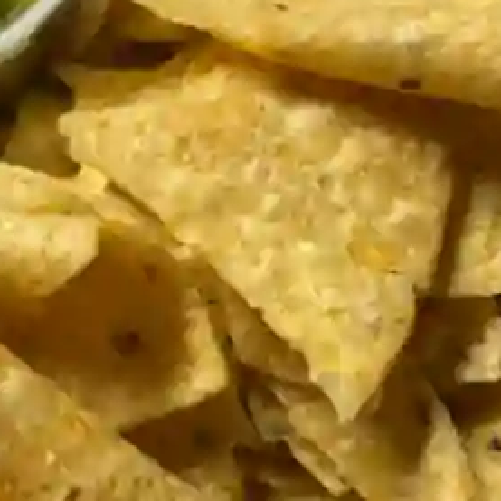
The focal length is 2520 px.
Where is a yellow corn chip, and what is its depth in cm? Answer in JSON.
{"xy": [386, 15], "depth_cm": 45.8}
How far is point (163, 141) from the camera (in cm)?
46.3
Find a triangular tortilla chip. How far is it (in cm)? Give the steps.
Pixel: (286, 205)
Endpoints: (80, 96), (413, 306)
Apparent span = sqrt((413 - 80)^2 + (306 - 96)^2) = 394 px
True span: about 7.1 cm
Distance = focal length * true span / apparent span = 2520 * 7.1 / 394 = 45.4 cm
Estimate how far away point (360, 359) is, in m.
0.43
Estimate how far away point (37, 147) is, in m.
0.48
